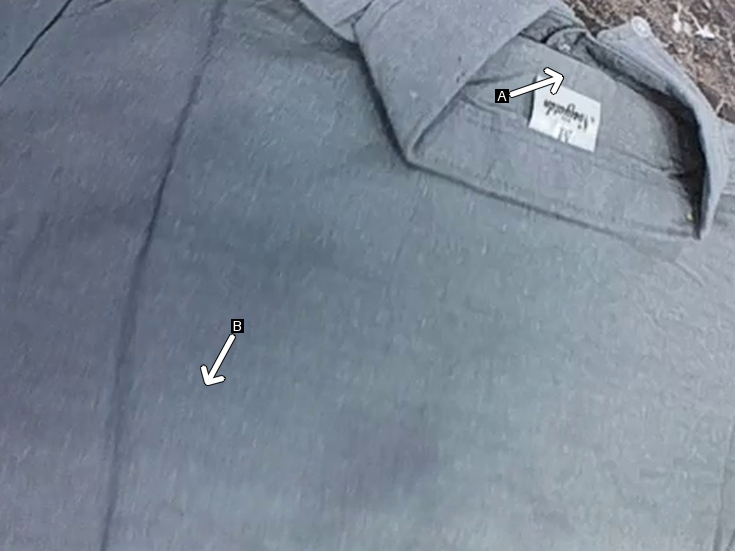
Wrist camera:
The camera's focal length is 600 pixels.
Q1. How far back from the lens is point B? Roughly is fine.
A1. 180 millimeters

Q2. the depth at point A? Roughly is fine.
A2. 228 millimeters

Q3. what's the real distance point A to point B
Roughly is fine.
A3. 178 millimeters

